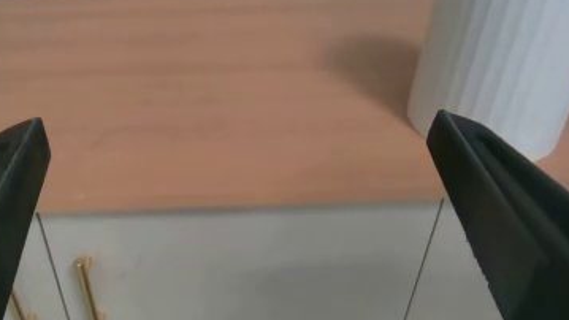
**What's the distance from my viewpoint to pixel (168, 197)? Roughly is fine. Use a full sentence.**
From the lens, pixel (168, 197) is about 46 cm away.

**In this picture, how far from the camera is pixel (274, 48)? Roughly is fine. Use a full sentence.**
The camera's distance to pixel (274, 48) comes out to 73 cm.

**Can you see whether pixel (528, 29) or pixel (89, 3) is farther from the camera? Use a full sentence.**
Comparing how far pixel (528, 29) and pixel (89, 3) are from the camera, the farther is pixel (89, 3).

**Pixel (111, 270) — depth? Roughly is fine. Use a full sentence.**
Along the camera's viewing axis, pixel (111, 270) is 53 cm out.

**Depth estimate for pixel (457, 94), please. Roughly is fine. Use a full sentence.**
Looking through the camera, pixel (457, 94) is about 51 cm away.

**Report the depth value at pixel (156, 214). Roughly is fine. Use a full sentence.**
Measured from the camera, pixel (156, 214) is 48 cm away.

